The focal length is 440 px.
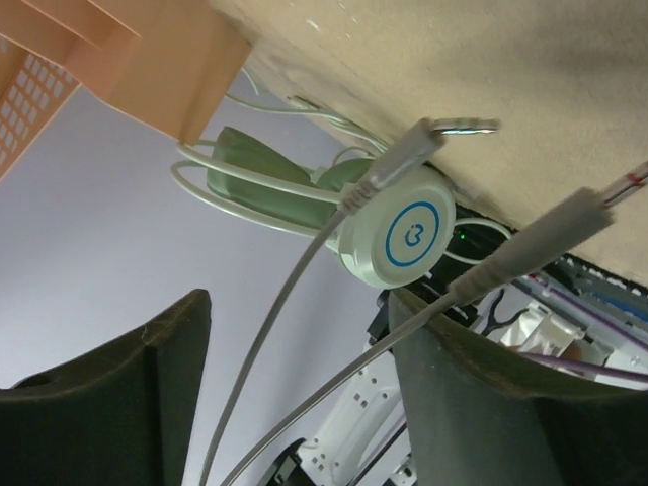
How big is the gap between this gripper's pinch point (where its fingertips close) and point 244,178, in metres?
0.154

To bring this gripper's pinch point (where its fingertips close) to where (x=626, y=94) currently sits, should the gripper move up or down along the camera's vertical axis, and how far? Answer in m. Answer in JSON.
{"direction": "up", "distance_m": 0.048}

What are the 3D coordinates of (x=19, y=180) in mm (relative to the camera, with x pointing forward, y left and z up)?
(591, 424, 87)

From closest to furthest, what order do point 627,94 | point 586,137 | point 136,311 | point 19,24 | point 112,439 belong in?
point 112,439 → point 627,94 → point 586,137 → point 19,24 → point 136,311

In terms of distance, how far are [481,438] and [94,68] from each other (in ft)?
0.993

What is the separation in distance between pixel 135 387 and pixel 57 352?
2.401 feet

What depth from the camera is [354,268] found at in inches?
12.84

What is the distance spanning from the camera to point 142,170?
0.626 metres

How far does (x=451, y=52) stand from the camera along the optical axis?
126mm

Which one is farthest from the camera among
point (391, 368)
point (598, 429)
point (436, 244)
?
point (391, 368)

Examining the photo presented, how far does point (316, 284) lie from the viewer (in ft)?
2.471

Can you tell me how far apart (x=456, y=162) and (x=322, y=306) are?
0.538 m

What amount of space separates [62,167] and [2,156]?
0.133m

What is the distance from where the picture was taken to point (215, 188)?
1.037 ft

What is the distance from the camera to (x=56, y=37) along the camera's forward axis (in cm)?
28.1

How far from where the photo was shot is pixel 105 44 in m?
0.273

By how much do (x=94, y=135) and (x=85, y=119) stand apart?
0.073 ft

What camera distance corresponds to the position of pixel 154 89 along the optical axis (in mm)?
288

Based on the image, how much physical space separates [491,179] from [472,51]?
0.454ft

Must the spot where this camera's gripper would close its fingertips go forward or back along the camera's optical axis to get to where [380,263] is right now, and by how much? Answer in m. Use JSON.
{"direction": "forward", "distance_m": 0.173}

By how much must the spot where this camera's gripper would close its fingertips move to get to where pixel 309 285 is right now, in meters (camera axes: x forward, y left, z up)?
(0.600, 0.018, -0.054)

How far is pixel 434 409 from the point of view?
10.0cm

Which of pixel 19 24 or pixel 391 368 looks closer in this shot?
pixel 19 24

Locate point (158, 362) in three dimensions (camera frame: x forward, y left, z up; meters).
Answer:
(0.091, 0.035, -0.026)

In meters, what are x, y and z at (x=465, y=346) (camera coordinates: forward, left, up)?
(0.093, -0.029, -0.022)

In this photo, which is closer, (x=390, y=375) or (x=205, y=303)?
(x=205, y=303)

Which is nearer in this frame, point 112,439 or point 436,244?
point 112,439
